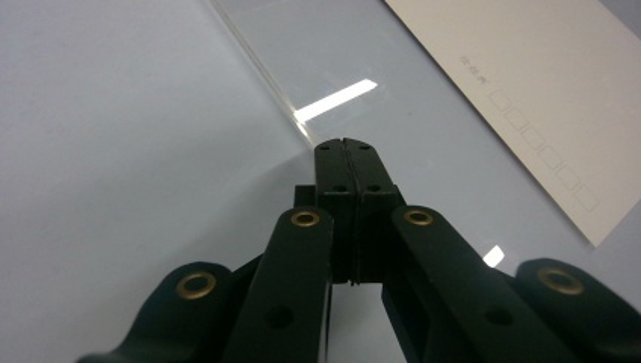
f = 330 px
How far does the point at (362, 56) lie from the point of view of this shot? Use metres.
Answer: 0.156
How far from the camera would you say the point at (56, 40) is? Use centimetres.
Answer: 12.5
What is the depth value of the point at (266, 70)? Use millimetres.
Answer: 143
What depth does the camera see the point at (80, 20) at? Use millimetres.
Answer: 129
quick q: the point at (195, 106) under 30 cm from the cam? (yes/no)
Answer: Yes.
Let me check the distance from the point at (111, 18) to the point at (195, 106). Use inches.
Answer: 2.0
